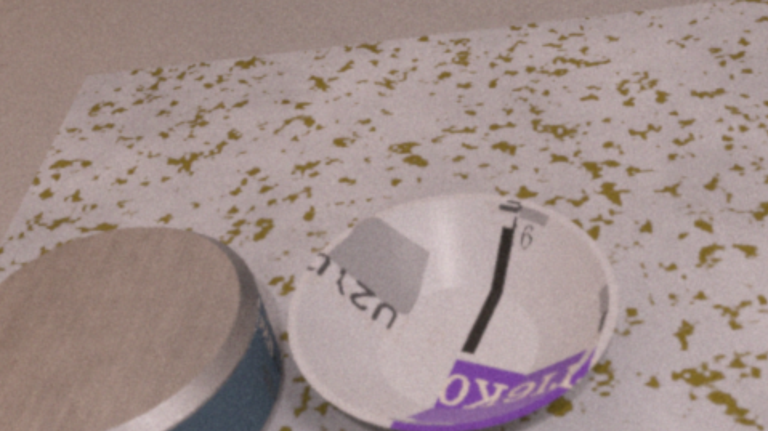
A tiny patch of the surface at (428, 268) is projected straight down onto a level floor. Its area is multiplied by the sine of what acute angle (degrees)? 47
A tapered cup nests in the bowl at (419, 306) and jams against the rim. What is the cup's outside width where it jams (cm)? 8.5
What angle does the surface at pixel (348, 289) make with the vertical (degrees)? 46
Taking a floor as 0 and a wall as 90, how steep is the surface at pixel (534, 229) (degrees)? 45
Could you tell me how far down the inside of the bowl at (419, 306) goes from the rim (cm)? 1.9
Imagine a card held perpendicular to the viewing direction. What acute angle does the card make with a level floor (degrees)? 51
